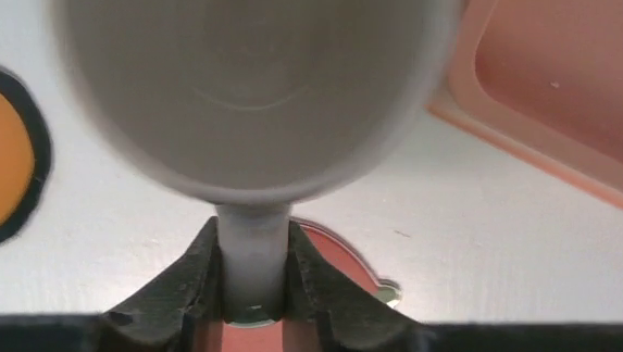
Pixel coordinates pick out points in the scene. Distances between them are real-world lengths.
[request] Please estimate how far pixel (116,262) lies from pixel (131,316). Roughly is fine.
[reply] About 5 inches apart.
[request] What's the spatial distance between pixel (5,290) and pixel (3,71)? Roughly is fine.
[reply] roughly 4 inches
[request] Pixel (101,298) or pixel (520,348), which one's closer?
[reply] That's pixel (520,348).
